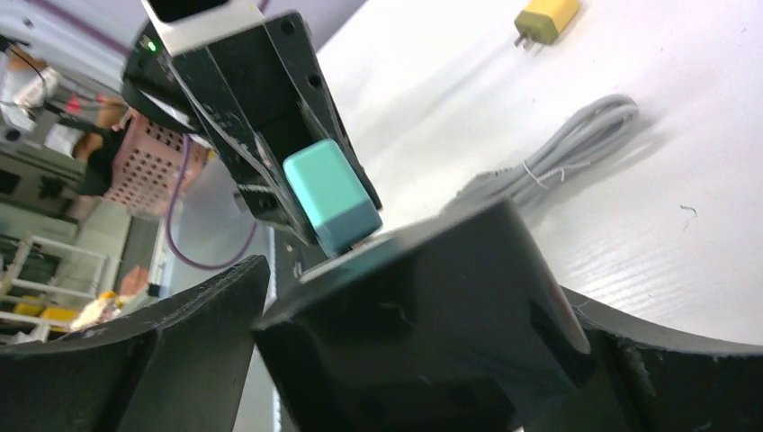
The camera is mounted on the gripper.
- If this photo were placed immediately to the left of another photo, would the yellow plug at (542, 22) be closer to the join than to this photo's outer edge?
- yes
- When laying out callouts, which side of the yellow plug at (542, 22), left or right, is farther from the gripper?
- right
